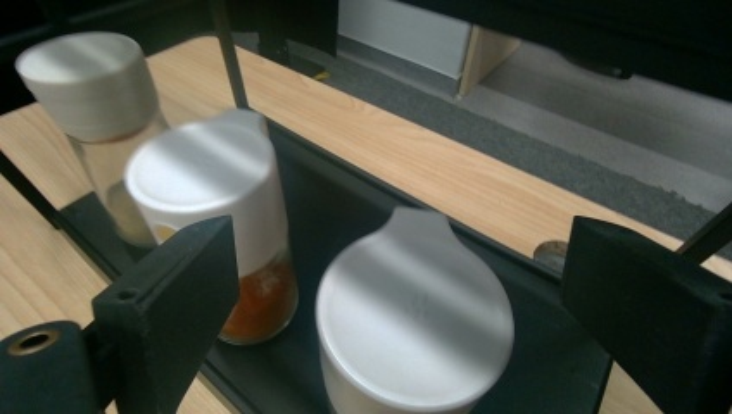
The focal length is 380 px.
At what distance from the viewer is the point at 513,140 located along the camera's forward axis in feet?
5.013

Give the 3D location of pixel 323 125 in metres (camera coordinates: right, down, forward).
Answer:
(-0.050, -0.099, 0.452)

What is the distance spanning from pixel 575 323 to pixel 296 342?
0.205 meters

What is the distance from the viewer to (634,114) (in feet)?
5.564

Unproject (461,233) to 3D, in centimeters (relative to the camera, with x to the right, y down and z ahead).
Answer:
(8.5, 2.3, 33.0)

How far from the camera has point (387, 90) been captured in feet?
5.768

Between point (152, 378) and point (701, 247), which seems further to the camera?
point (701, 247)

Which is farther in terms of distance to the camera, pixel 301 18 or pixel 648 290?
pixel 301 18

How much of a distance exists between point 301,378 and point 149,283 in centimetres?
20.6

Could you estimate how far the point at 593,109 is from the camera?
171.1 centimetres

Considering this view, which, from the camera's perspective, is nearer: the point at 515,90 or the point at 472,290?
the point at 472,290

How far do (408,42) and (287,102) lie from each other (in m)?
1.411

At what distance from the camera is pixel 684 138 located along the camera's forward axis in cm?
157.6

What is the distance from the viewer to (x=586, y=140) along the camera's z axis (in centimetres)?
155.6

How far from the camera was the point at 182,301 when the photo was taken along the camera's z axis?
0.069 m

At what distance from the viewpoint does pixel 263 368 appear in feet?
0.807

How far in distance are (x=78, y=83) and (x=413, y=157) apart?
299 mm

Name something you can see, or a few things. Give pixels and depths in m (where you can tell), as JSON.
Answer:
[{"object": "orange jar", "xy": [214, 214]}, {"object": "tan jar", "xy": [92, 97], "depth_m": 0.203}, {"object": "grey jar", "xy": [415, 321]}]
